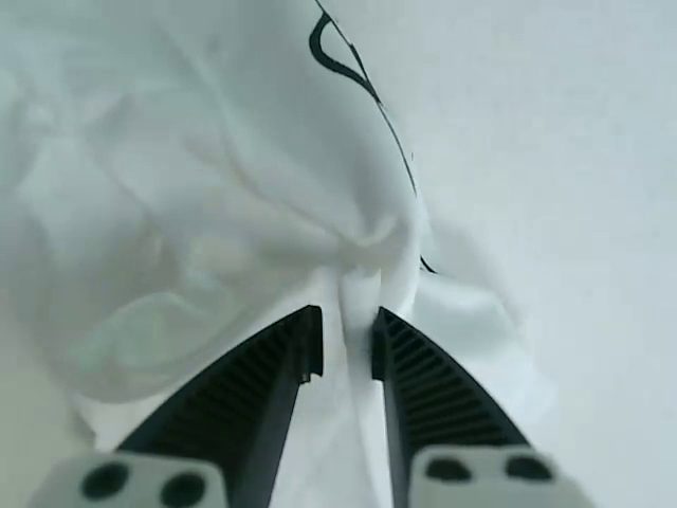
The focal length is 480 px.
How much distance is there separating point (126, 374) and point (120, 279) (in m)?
0.031

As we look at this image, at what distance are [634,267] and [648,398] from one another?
56 millimetres

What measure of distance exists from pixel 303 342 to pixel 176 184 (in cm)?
6.7

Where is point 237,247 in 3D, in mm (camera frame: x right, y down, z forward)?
(-36, -2, 154)

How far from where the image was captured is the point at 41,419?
16.7cm

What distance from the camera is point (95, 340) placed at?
15.5 cm

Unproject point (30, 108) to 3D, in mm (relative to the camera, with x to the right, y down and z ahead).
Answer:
(-94, -43, 141)

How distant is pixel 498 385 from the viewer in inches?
7.10

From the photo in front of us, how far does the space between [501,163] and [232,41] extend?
10.1cm

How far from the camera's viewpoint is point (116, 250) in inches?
6.02

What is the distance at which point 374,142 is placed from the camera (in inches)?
5.96

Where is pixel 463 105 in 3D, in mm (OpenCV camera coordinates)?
(41, -53, 170)

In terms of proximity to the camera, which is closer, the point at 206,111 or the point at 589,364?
the point at 206,111

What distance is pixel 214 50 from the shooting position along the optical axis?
148 millimetres

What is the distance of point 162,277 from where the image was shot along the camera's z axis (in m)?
0.155

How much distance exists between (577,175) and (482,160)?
3.7 centimetres

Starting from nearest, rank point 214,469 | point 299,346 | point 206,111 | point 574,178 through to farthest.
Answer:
point 214,469 < point 299,346 < point 206,111 < point 574,178

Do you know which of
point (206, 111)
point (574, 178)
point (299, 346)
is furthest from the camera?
point (574, 178)

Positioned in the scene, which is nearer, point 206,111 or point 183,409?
point 183,409

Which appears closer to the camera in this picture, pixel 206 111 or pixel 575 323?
pixel 206 111

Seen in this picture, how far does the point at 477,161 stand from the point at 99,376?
14.8cm

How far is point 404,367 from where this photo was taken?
10.9 cm

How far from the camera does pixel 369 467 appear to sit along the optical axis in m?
0.165
